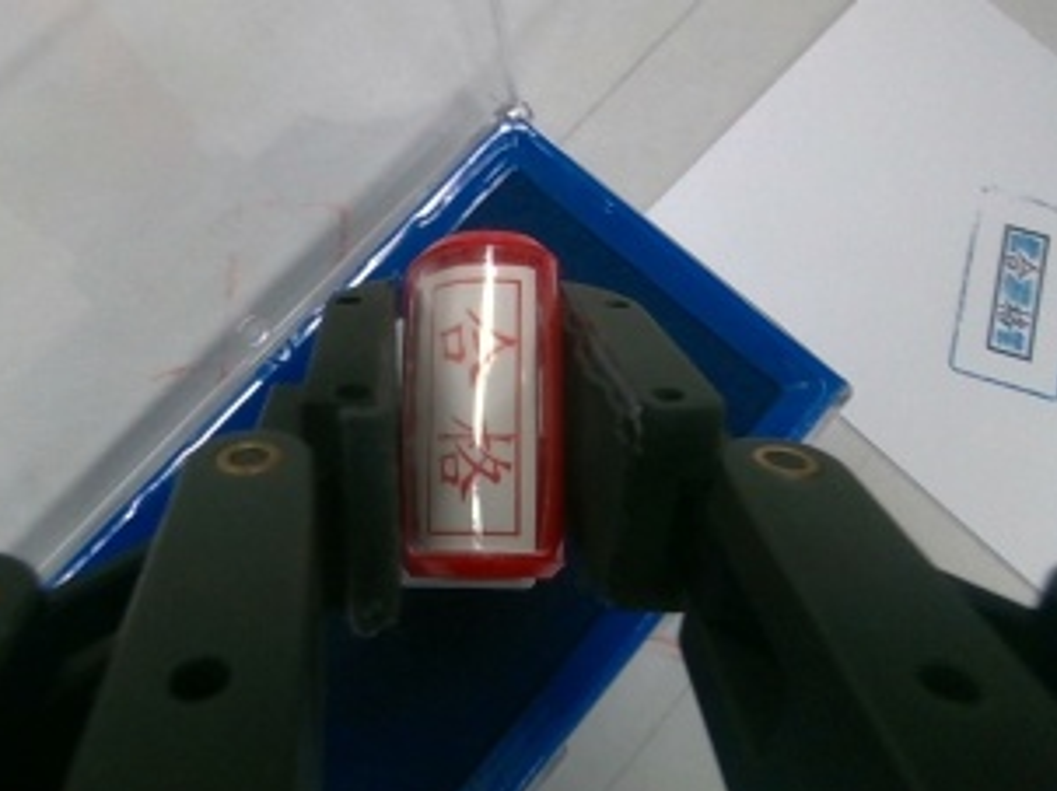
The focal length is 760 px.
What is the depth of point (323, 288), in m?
0.142
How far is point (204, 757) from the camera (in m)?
0.048
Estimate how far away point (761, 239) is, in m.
0.163
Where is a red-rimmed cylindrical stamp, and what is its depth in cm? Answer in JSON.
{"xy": [481, 334], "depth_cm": 10.2}
